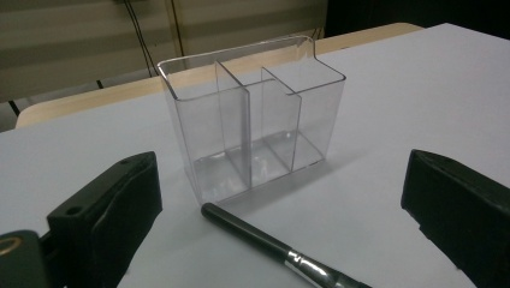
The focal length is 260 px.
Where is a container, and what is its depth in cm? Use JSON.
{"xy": [254, 94], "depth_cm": 16.2}
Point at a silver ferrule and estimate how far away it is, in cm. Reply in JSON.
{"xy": [322, 276], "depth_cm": 16.1}
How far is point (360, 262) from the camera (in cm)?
17.7
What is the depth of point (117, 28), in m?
1.162
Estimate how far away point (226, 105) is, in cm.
15.8
